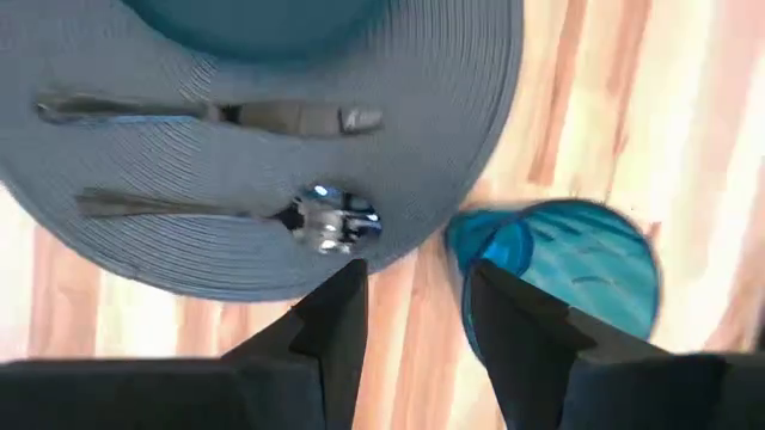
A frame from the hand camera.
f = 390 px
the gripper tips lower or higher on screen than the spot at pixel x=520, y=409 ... Higher
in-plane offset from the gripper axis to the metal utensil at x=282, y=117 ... Left: 7.7 centimetres, up: 2.6 centimetres
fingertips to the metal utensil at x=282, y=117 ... 19.2 centimetres
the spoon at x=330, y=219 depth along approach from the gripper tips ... 15.9 centimetres
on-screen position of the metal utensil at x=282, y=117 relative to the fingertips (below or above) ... Above
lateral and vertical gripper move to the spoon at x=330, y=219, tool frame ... Left: 4.6 centimetres, down: 4.2 centimetres
